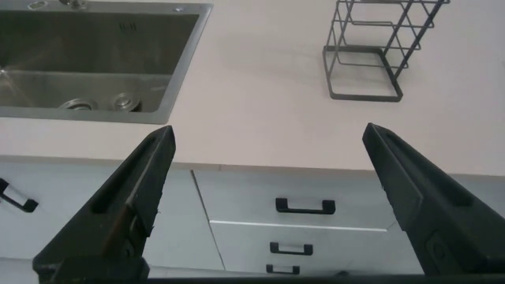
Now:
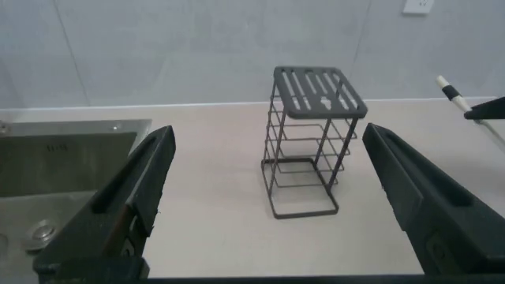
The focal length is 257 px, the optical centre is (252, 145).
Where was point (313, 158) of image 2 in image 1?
[382, 49]
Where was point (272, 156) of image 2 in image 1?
[336, 44]
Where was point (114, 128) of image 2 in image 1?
[178, 9]
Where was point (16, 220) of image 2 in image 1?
[99, 92]
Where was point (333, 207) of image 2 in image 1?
[396, 95]
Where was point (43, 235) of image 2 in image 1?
[122, 104]
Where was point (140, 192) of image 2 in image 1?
on the gripper
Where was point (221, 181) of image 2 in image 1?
[280, 61]
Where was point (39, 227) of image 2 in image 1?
[118, 98]
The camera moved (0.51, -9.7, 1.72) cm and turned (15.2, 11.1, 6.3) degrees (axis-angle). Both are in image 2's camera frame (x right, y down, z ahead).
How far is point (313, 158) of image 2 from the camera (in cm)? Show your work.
Match in image 1: (382, 49)
Lens distortion: small
With the camera's turn undone = (382, 49) rotated by (-15.2, -11.1, -6.3) degrees = (312, 116)
Shift in y = 116 - 158 = -42 px
Pixels from centre = 116 - 145 = -29 px
Depth = (focal length * move down - pixels from centre * move ahead) / shift = (257 * (-9.7) - (-29) * 1.72) / (-42) = (-2492.9 - (-49.88)) / (-42) = -2443.02 / (-42) = 58.2 cm
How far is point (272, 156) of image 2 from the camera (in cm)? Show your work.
Match in image 1: (336, 44)
Lens distortion: small
With the camera's turn undone = (336, 44) rotated by (-15.2, -11.1, -6.3) degrees = (273, 114)
Shift in y = 114 - 156 = -42 px
Pixels from centre = 114 - 145 = -31 px
Depth = (focal length * move down - pixels from centre * move ahead) / shift = (257 * (-9.7) - (-31) * 1.72) / (-42) = (-2492.9 - (-53.32)) / (-42) = -2439.58 / (-42) = 58.1 cm
